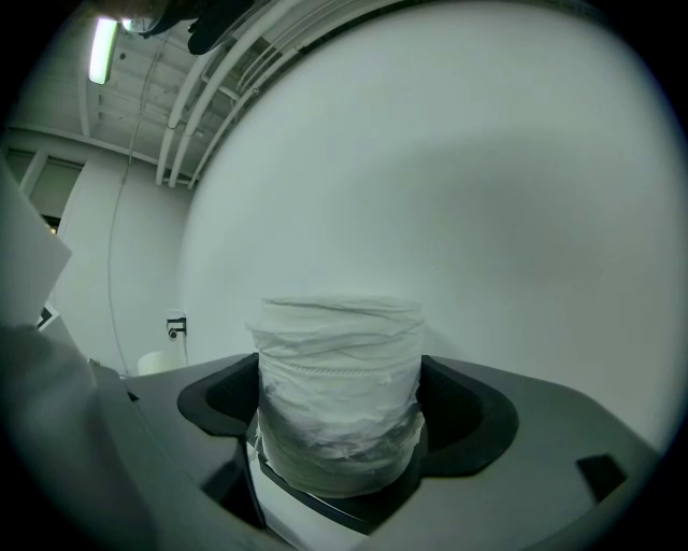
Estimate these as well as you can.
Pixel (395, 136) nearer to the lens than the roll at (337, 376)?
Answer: No
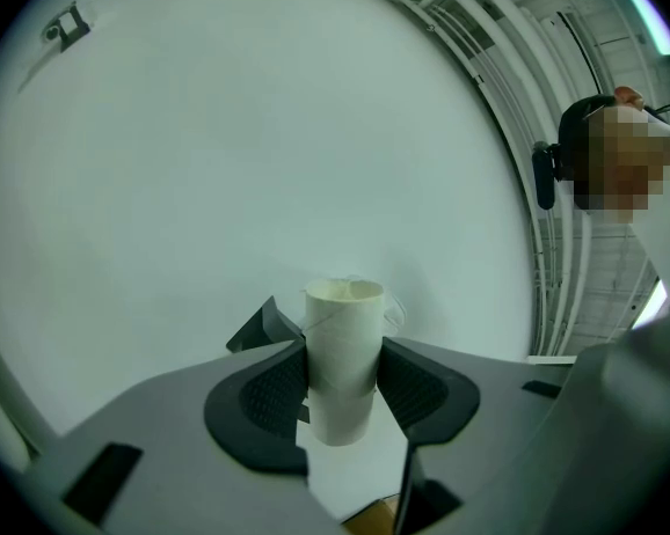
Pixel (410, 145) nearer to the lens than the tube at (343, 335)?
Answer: No
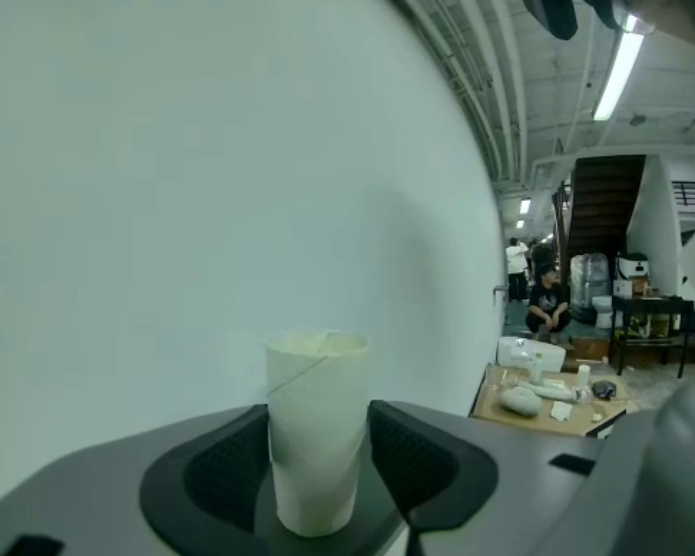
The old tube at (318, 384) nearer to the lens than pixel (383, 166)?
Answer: Yes
